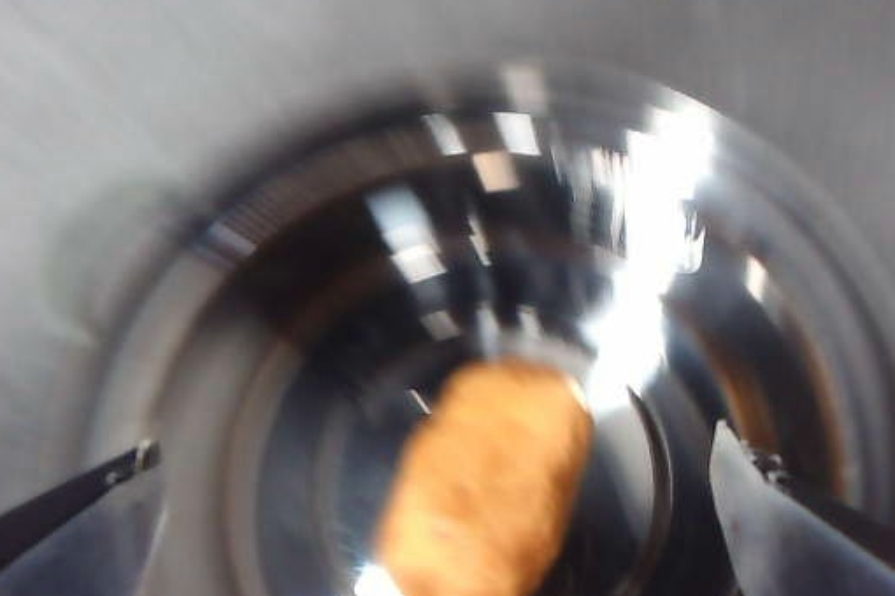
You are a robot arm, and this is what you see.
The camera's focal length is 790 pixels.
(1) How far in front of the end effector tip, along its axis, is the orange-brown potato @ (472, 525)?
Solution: Looks like 8.0cm.
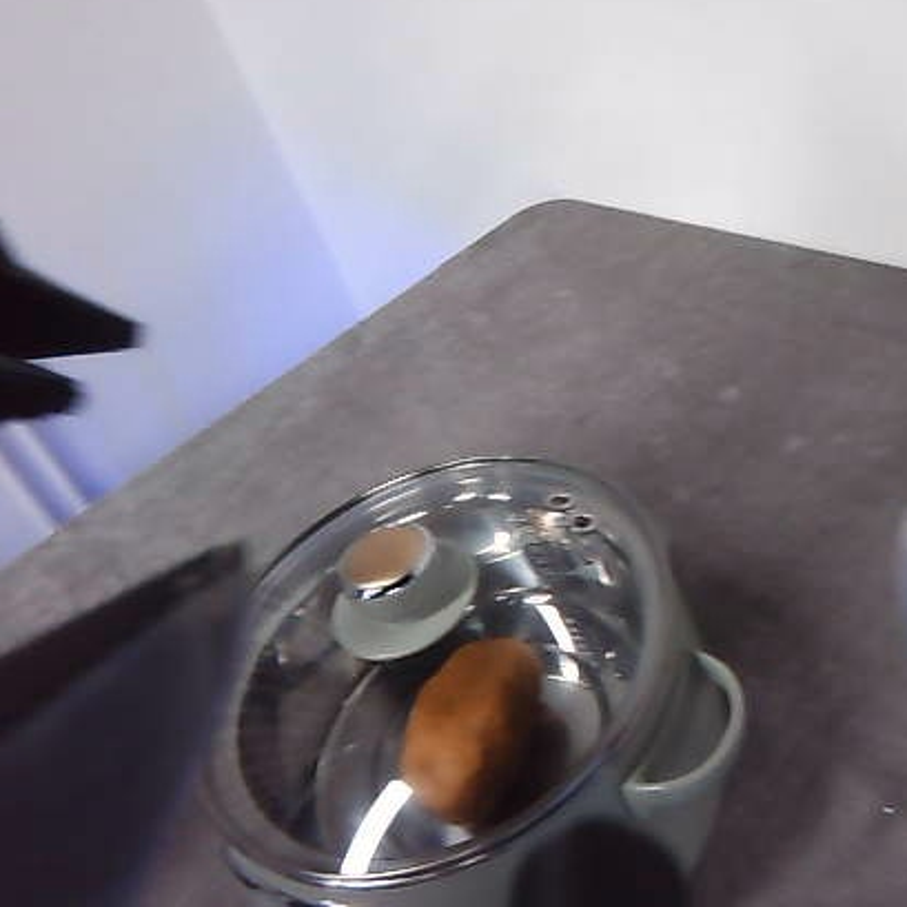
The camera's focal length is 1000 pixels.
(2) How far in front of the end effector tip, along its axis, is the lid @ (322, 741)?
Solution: Looks like 30.5cm.
